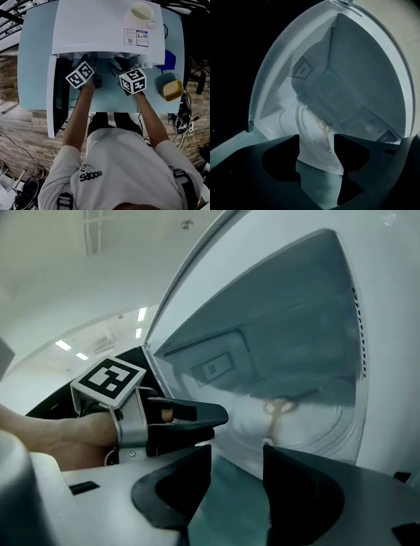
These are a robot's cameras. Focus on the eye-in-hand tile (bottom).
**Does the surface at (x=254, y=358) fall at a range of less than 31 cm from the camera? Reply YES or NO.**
NO

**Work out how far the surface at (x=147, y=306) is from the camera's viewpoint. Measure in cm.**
Roughly 236.8 cm

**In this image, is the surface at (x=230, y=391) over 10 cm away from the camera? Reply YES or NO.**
YES

